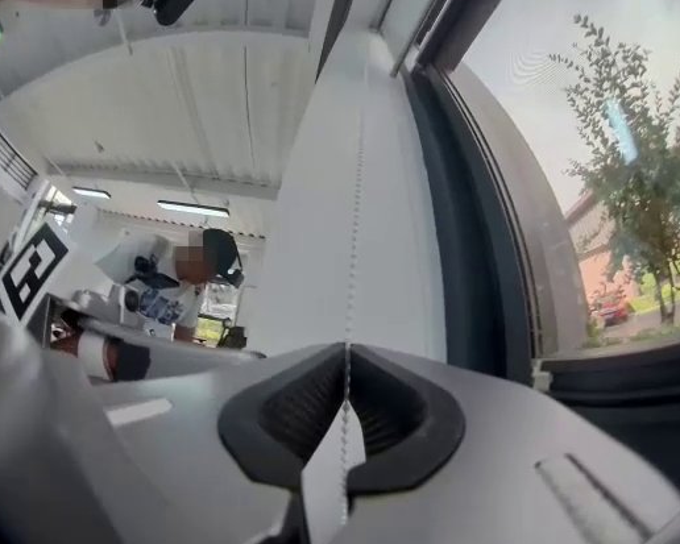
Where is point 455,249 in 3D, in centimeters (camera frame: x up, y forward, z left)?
(2.7, 23.6, -15.1)

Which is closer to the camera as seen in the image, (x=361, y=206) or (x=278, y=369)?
(x=278, y=369)

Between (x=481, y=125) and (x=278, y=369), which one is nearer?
(x=278, y=369)

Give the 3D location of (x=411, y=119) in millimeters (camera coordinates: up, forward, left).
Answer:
(329, 340, -155)

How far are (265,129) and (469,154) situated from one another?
2076mm

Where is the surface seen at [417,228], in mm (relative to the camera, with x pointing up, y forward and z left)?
(59, 260, -107)

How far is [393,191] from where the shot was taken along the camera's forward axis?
0.266m

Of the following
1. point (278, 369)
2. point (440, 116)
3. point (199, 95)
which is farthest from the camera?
point (199, 95)

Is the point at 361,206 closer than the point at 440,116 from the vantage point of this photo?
Yes

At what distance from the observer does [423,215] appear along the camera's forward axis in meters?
0.269

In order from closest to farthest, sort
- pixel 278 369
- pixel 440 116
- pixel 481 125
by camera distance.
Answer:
pixel 278 369
pixel 481 125
pixel 440 116

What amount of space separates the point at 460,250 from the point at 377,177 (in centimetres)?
15.6

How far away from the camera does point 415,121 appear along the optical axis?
33.8cm

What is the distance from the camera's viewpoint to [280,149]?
1886 millimetres

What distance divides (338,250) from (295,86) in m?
1.796

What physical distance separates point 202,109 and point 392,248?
2.334 metres

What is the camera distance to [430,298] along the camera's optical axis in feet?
0.778

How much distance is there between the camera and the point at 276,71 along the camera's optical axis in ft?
3.476

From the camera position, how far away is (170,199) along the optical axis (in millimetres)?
2489

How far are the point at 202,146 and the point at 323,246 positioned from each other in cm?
263.6

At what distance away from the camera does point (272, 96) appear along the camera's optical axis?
127.8cm

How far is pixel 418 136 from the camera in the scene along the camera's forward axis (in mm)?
325

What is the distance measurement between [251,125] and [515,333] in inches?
91.49
